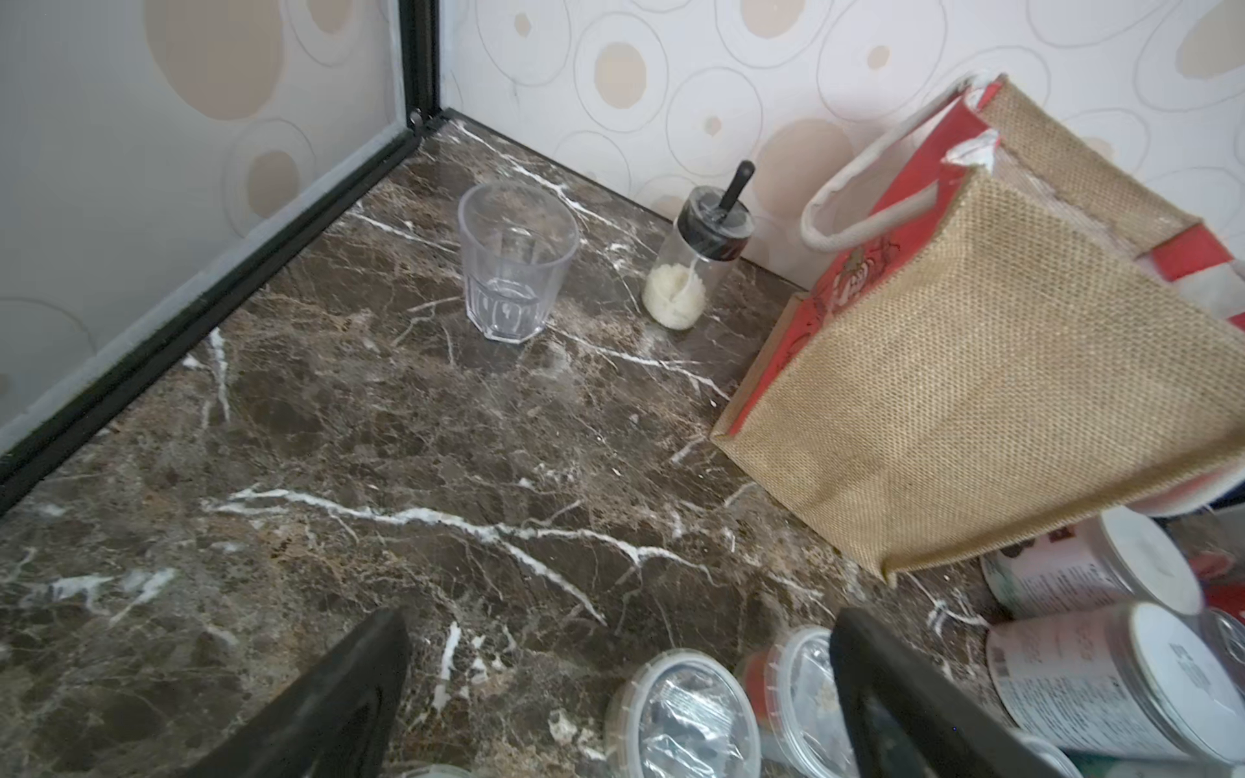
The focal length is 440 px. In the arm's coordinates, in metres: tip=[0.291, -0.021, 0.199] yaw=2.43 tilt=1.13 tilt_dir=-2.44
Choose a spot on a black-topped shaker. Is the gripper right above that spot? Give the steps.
Black-topped shaker: pixel (698, 262)
Where the gripper would land: (506, 692)
Offset right in the image ~ 0.106 m
Offset up in the image ~ 0.283 m
Image right, in the arm's axes = (cos(yaw), sin(yaw)) = (cos(2.43), sin(2.43)) = (-0.757, 0.653)
Image up, in the arm's axes = (-sin(yaw), cos(yaw)) = (-0.653, -0.757)
Move = offset right * image right + offset up * image up = 0.106 * (-0.757, 0.653) + 0.283 * (-0.653, -0.757) = (-0.265, -0.145) m
Goal = tip + move = (0.291, -0.021) + (-0.265, -0.145) = (0.026, -0.166) m
Distance to move = sqrt((-0.265)**2 + (-0.145)**2) = 0.302 m
Lined up (within 0.02 m)? 0.302 >= 0.02, so no
